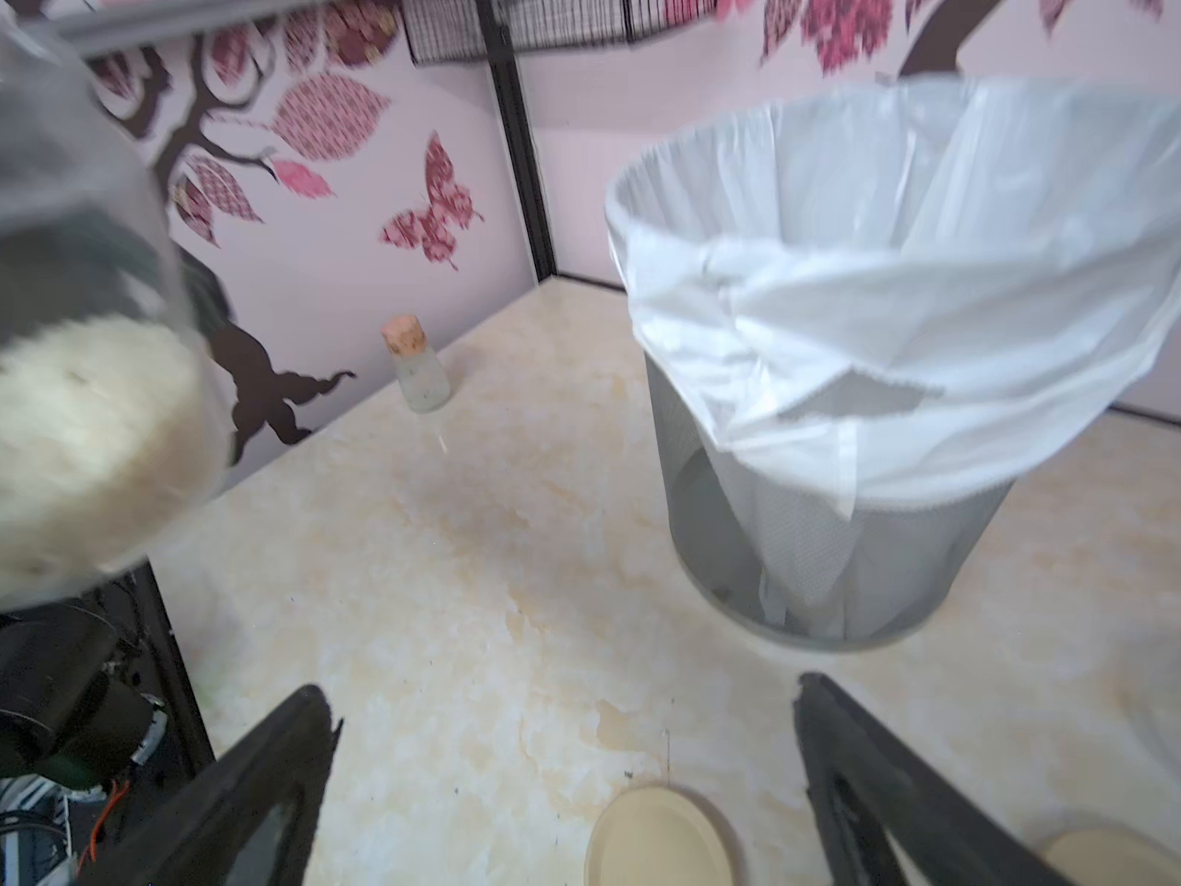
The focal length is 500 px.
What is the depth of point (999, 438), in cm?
19.6
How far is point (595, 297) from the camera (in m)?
0.827
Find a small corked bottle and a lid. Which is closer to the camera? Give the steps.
Small corked bottle: at (421, 373), depth ≈ 64.8 cm
Lid: at (657, 844), depth ≈ 29.5 cm
Comparison: 29.5 < 64.8
Answer: lid
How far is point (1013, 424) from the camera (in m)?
0.192
